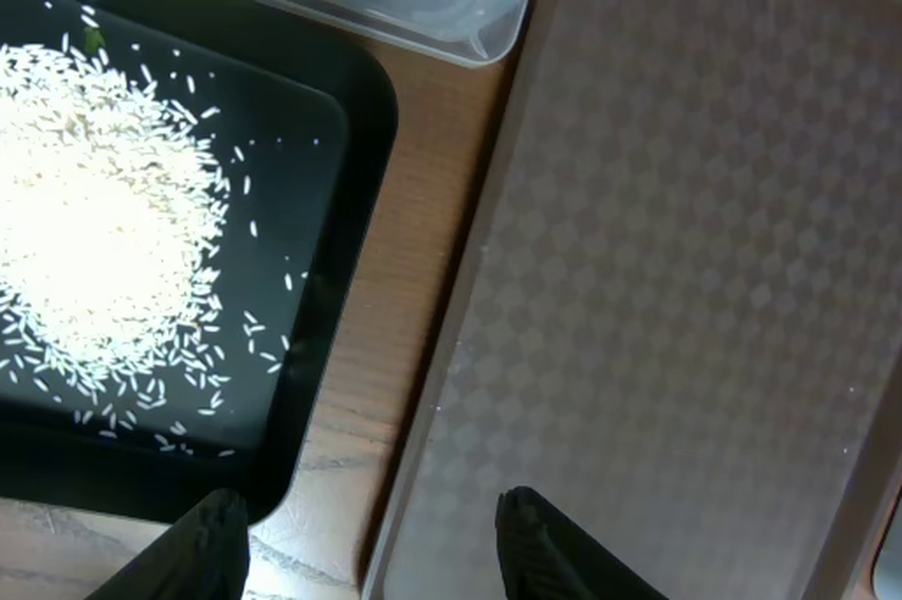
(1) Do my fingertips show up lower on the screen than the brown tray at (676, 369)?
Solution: Yes.
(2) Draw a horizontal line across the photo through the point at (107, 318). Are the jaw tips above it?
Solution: No.
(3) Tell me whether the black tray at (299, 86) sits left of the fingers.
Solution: Yes.
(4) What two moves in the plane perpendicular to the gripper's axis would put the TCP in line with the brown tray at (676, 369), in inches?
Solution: The sideways and vertical offset from the gripper's axis to the brown tray at (676, 369) is 6.4 inches to the right and 3.3 inches down.
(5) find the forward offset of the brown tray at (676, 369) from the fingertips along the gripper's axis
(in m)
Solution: Approximately 0.185 meters.
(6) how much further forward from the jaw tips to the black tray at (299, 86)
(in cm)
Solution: 17.7 centimeters more.
